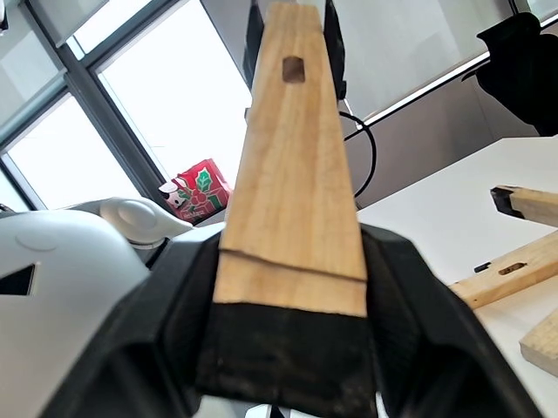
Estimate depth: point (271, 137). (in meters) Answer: roughly 0.096 m
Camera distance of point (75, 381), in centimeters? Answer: roughly 4.7 cm
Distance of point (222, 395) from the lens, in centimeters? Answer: roughly 6.1 cm
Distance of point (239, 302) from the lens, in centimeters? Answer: roughly 6.7 cm
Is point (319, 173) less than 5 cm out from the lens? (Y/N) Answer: N
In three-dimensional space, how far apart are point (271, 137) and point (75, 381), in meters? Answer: roughly 0.084 m
